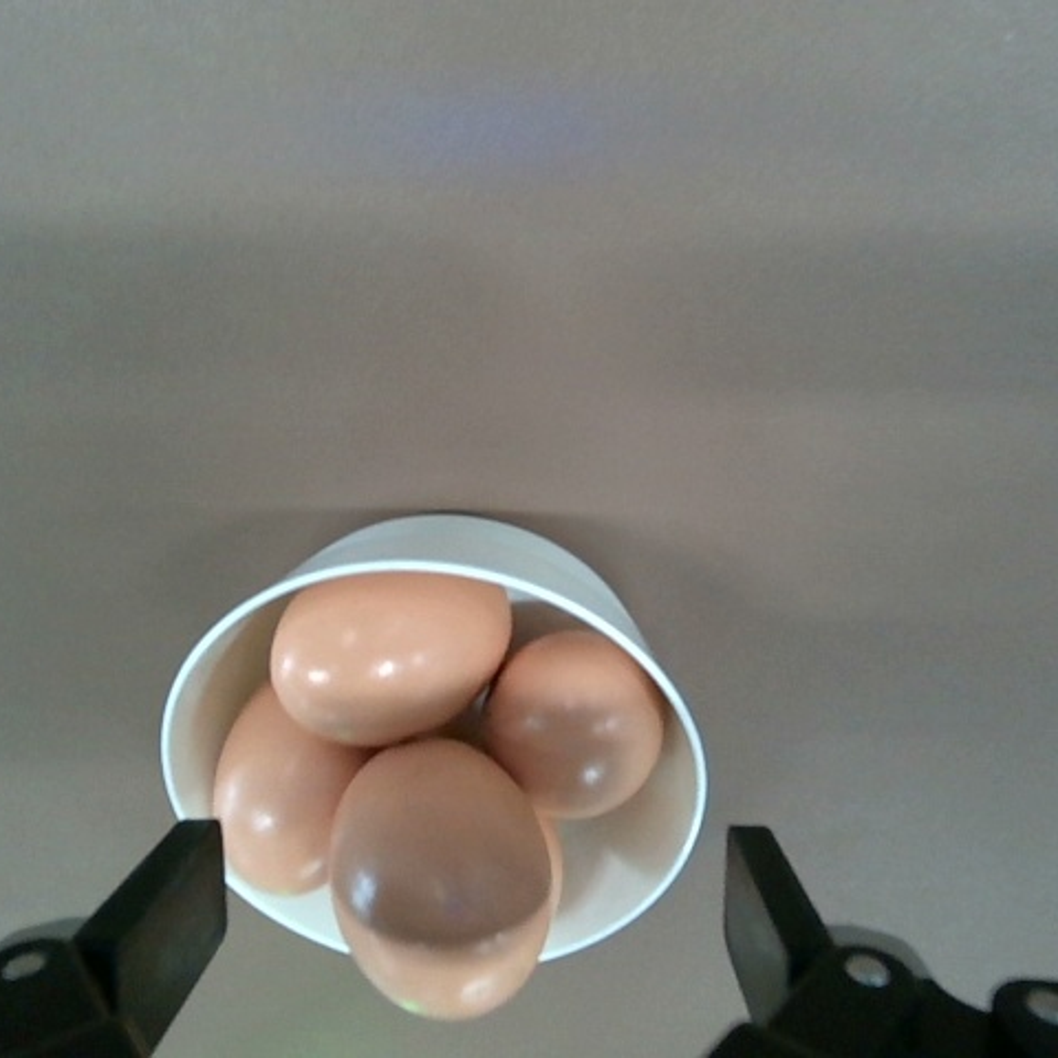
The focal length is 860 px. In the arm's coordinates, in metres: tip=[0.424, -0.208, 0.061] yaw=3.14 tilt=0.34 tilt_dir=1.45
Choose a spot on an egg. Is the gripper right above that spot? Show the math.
Egg: pixel (444, 876)
Spot straight below the gripper: (486, 808)
Gap right in the image ≈ -0.007 m
Gap up in the image ≈ -0.007 m
Image right, in the arm's axes = (cos(yaw), sin(yaw)) = (cos(3.14), sin(3.14)) = (-1.000, 0.002)
Image up, in the arm's axes = (-sin(yaw), cos(yaw)) = (-0.002, -1.000)
Move = gap right × image right + gap up × image up = -0.007 × (-1.000, 0.002) + (-0.007) × (-0.002, -1.000) = (0.007, 0.007) m
Goal = tip + move = (0.424, -0.208) + (0.007, 0.007) = (0.431, -0.201) m
Length of the move = √(0.007² + 0.007²) = 0.010 m
Lined up (within 0.02 m)? 0.010 < 0.02, so yes
